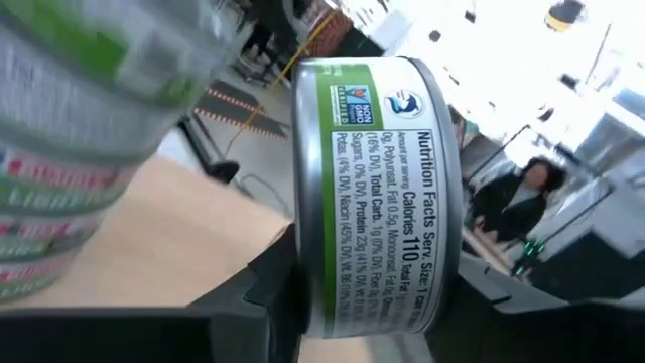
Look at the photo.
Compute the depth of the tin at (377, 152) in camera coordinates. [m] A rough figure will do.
about 0.07m

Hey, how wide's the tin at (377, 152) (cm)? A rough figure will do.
about 4cm

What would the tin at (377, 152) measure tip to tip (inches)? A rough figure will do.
about 3in

